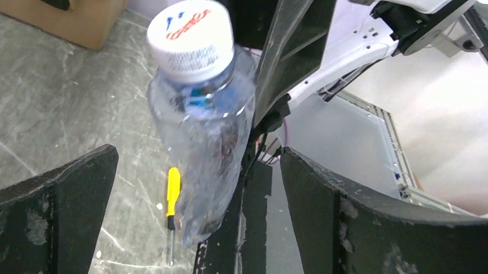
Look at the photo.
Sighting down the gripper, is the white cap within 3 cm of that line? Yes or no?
no
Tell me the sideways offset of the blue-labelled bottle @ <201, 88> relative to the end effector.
0.3 cm right
